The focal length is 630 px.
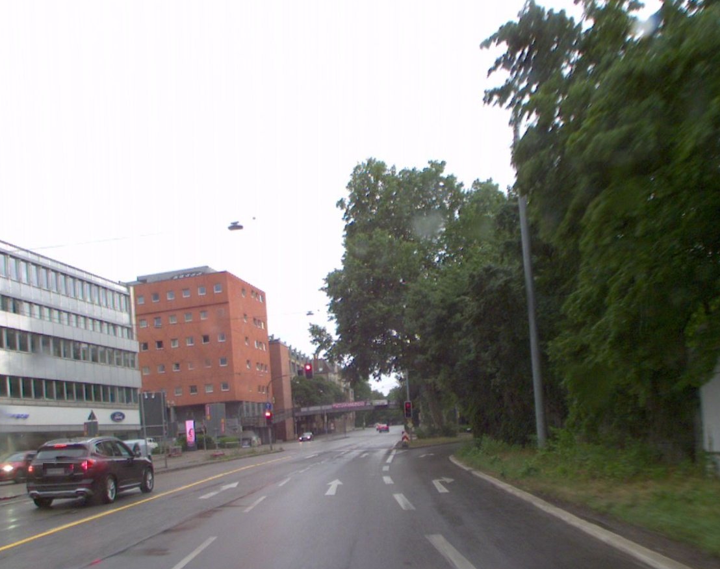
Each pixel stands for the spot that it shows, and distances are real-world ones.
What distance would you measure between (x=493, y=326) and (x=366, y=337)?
3182cm

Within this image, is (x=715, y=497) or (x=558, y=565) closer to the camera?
(x=558, y=565)

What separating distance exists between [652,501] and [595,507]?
1.15 meters

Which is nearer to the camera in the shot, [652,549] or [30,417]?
[652,549]

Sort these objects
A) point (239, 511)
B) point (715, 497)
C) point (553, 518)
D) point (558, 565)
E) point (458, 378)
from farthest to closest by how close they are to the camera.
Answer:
point (458, 378), point (239, 511), point (553, 518), point (715, 497), point (558, 565)

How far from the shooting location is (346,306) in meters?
55.6

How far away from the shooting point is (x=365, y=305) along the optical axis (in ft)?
183

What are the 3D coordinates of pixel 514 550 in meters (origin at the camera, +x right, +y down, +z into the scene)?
(1.91, 3.20, 7.35)

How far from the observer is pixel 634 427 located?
687 inches

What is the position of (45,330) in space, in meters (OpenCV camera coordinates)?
(-24.85, 3.60, 48.87)

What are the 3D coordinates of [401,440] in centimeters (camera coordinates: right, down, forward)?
(305, 1135, 4561)

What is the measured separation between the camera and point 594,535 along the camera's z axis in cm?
823

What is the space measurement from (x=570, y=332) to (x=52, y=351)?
43.0 metres

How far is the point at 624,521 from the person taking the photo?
8500 millimetres

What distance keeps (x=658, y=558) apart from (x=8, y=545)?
342 inches

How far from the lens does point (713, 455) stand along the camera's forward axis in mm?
12158

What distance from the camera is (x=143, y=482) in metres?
16.8

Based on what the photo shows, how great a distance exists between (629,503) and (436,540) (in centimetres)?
331

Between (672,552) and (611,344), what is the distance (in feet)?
21.8

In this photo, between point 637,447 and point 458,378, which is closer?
point 637,447

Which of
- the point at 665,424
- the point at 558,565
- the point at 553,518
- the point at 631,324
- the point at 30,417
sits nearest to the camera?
the point at 558,565

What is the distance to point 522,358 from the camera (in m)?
22.9

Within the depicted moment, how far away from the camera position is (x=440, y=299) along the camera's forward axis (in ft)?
99.5
